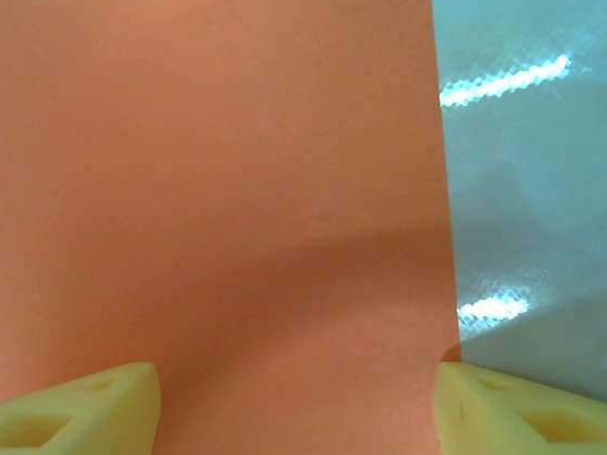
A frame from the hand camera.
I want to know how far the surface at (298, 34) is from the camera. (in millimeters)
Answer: ~84 millimeters
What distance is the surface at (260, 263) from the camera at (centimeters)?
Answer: ~9.3 centimeters
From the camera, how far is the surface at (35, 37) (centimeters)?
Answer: ~10.4 centimeters
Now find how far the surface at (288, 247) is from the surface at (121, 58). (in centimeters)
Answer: ~5.9 centimeters
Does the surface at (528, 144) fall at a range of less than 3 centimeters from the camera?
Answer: no
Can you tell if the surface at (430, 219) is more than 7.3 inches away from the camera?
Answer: no
